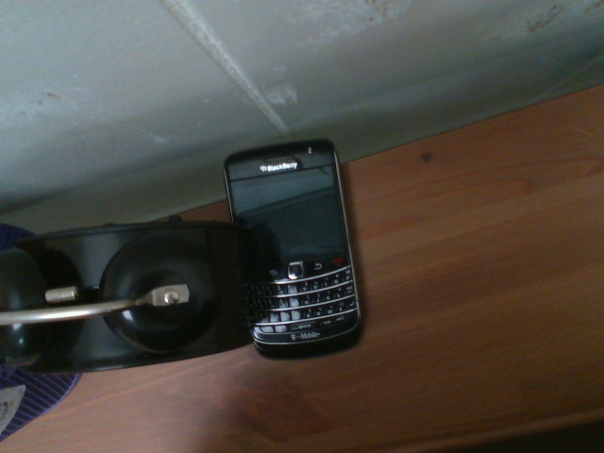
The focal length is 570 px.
range the BlackBerry phone at <293, 247> to the black twin-bell alarm clock at <133, 297>:
0.109 metres
the BlackBerry phone at <293, 247> depth (from camera):
0.282 metres
sensor-to-black twin-bell alarm clock at <133, 297> distance:
0.185 metres
the spot at <280, 422> range from camera:
0.298 metres
d(the spot at <375, 168>, the spot at <95, 315>):
0.162 metres
